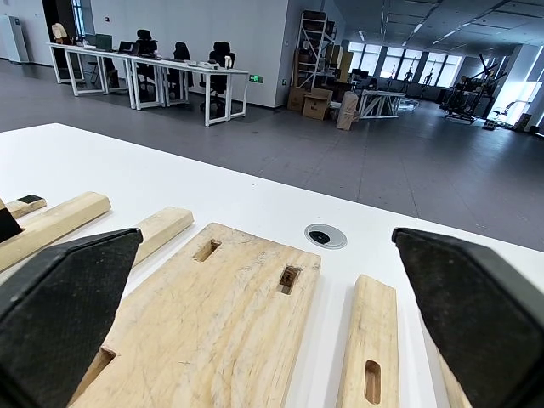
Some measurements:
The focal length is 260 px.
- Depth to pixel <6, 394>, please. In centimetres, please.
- 4.5 cm
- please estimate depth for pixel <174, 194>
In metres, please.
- 0.402 m
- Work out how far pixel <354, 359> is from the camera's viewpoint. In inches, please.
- 7.3 in
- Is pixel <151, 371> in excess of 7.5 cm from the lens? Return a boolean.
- true
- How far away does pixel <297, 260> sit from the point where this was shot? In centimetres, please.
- 26.4 cm
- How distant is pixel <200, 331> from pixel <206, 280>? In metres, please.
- 0.051 m
